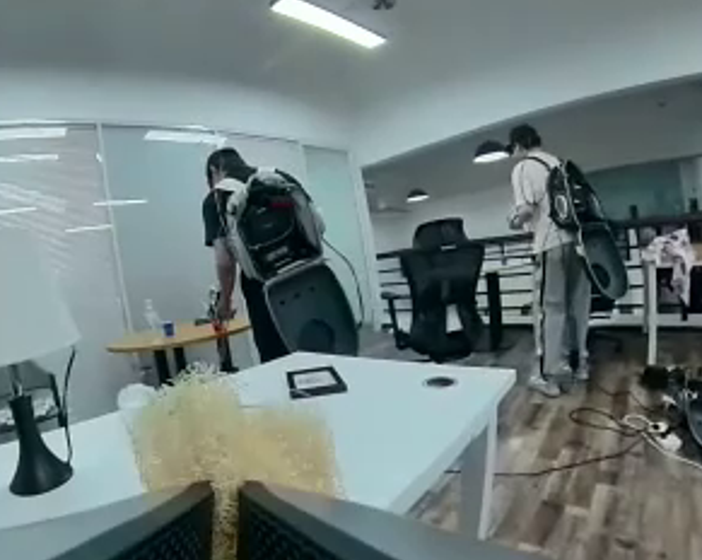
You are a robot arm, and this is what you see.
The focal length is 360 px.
Input: From this vantage point, how far off is the scrubber seen at (x=227, y=435)? Tell me briefly.
Output: The scrubber seen at (x=227, y=435) appears at a camera distance of 0.10 meters.
Input: How far is the spot at pixel (x=225, y=389) from me, looking through this camera? Tell me briefly.
Output: The depth of the spot at pixel (x=225, y=389) is 0.11 meters.
Input: how far away is the spot at pixel (x=319, y=90) from the camera in this shot
Tell me briefly.
Output: The range from the camera to the spot at pixel (x=319, y=90) is 4.01 meters.
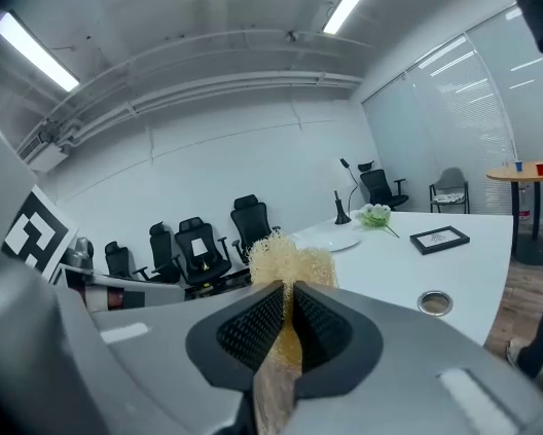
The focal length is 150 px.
Input: From this vantage point, how far off is the spot at pixel (x=266, y=205)? Tell me briefly.
Output: The spot at pixel (x=266, y=205) appears at a camera distance of 2.30 meters.
Input: How far is the plate seen at (x=330, y=242) from me, looking through this camera? Tell me briefly.
Output: The depth of the plate seen at (x=330, y=242) is 0.60 meters.
Input: how far away is the spot at pixel (x=268, y=92) from the camera in this shot
Tell me briefly.
Output: The range from the camera to the spot at pixel (x=268, y=92) is 2.18 meters.
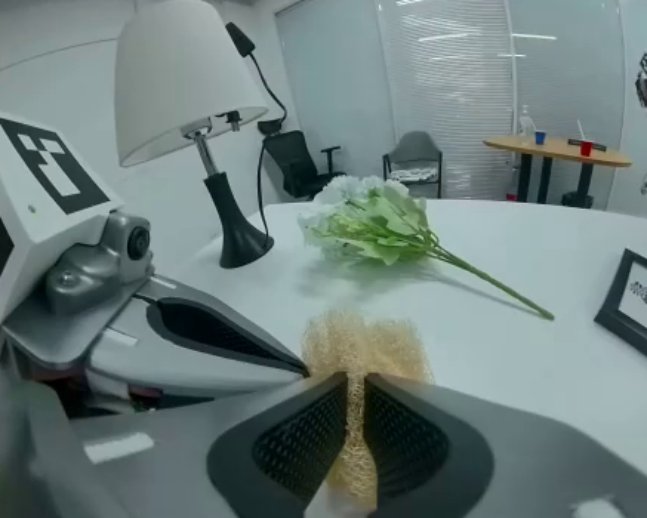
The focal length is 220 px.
Input: From this vantage point, how far off is the sponge seen at (x=361, y=345)? Tell me briefly.
Output: The sponge seen at (x=361, y=345) appears at a camera distance of 0.11 meters.
Input: How far is the spot at pixel (x=373, y=435) from me, looking through this camera? Tell me briefly.
Output: The depth of the spot at pixel (x=373, y=435) is 0.09 meters.
Input: how far away is the spot at pixel (x=403, y=397) from the camera in this shot
Tell me briefly.
Output: The range from the camera to the spot at pixel (x=403, y=397) is 0.07 meters.
